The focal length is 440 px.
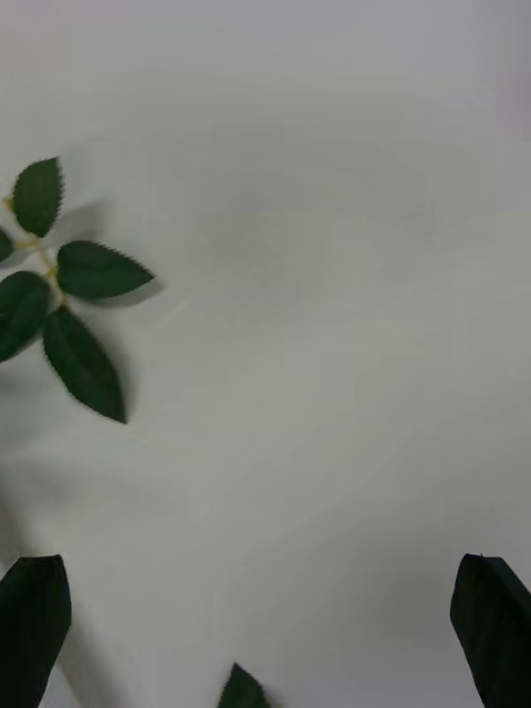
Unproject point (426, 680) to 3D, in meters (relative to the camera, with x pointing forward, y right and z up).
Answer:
(0.255, 0.097, -0.195)

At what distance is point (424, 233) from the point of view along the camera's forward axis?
10.54 inches

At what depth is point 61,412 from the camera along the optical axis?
257 millimetres

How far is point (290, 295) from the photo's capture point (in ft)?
0.86

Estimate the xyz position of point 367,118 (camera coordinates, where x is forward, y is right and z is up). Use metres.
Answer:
(0.270, 0.066, 0.148)

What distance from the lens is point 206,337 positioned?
0.26m

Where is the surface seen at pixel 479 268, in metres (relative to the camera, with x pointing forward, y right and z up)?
(0.268, 0.134, 0.053)

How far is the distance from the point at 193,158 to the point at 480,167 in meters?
0.18

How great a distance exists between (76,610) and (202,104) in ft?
1.03

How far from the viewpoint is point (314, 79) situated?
0.27m

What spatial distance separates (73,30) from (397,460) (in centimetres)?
33.4

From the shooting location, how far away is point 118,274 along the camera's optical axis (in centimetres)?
24.8

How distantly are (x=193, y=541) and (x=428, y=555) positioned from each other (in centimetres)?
14.1

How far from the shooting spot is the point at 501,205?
270 mm

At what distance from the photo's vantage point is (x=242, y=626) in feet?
0.83

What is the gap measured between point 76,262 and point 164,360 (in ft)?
0.24

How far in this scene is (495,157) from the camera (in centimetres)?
27.1
